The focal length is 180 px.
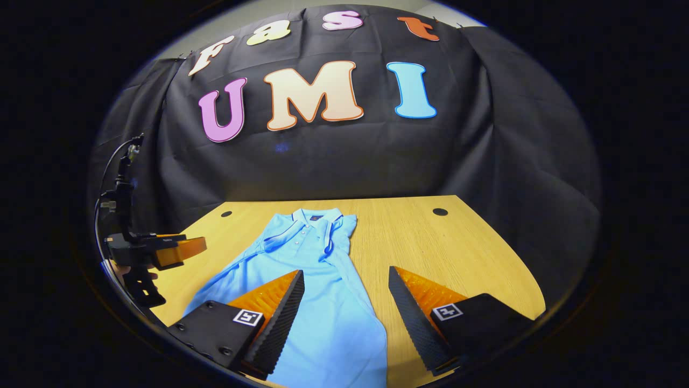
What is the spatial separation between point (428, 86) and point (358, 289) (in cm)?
78.8

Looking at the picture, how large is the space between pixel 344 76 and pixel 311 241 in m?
0.650

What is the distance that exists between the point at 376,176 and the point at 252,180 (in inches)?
20.63

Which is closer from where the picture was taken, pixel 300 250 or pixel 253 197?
pixel 300 250

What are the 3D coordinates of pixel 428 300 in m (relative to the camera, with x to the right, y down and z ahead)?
(0.053, 0.073, 0.081)

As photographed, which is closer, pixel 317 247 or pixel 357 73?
pixel 317 247

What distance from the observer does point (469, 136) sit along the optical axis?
56.4cm

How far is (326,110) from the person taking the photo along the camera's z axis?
545 mm

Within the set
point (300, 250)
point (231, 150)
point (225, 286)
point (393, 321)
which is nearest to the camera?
point (393, 321)

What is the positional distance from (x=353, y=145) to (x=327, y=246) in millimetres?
417

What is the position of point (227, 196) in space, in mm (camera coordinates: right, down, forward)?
(-569, -11, 693)

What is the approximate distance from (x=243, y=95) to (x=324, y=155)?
451mm

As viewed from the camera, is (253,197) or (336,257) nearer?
(336,257)

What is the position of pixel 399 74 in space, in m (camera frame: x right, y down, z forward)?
(0.210, -0.546, 0.472)

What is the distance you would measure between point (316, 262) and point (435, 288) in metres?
0.308

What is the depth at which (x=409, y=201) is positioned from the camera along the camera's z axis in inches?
24.46

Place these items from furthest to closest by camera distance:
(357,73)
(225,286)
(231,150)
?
(231,150)
(357,73)
(225,286)

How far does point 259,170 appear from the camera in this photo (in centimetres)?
64.2

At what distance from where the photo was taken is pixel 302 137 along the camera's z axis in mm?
593

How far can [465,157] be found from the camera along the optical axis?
61.6 cm

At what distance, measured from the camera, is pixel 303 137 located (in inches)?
23.31

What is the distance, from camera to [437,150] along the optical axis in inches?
23.81

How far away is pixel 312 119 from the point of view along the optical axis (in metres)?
0.559
